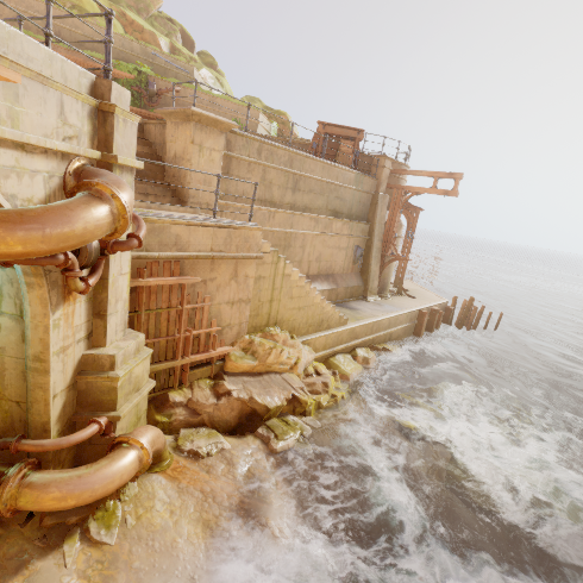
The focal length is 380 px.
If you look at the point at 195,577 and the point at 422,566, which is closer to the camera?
the point at 195,577

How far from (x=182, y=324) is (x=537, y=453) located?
1112 centimetres

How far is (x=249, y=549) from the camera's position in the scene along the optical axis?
20.5 ft

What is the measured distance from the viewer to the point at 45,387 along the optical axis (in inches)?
203

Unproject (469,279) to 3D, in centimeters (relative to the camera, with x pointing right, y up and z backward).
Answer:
(2716, 179, -5827)

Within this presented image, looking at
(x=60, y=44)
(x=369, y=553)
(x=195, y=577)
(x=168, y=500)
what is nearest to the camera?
(x=195, y=577)

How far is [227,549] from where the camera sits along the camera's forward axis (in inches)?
242

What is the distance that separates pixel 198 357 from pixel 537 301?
162 ft

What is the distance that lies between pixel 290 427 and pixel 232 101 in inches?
641

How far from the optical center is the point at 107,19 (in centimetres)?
576

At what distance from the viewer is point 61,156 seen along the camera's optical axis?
4812 millimetres

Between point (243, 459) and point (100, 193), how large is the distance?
610cm

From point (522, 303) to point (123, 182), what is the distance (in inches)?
1854

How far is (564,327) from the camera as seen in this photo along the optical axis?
33230 millimetres

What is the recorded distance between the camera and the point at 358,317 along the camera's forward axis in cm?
1597

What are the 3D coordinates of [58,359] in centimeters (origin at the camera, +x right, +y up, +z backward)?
(-330, -98, -535)

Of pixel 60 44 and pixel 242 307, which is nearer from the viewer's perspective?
pixel 242 307

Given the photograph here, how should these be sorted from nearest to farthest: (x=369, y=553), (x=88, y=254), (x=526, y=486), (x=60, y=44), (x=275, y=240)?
(x=88, y=254)
(x=369, y=553)
(x=526, y=486)
(x=275, y=240)
(x=60, y=44)

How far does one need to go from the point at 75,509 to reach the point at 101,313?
3002mm

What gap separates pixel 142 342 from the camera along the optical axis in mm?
6953

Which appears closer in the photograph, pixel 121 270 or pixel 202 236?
pixel 121 270

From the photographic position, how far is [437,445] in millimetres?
10596

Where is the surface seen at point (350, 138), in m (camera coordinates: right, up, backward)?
(2.86, 7.37, -18.82)
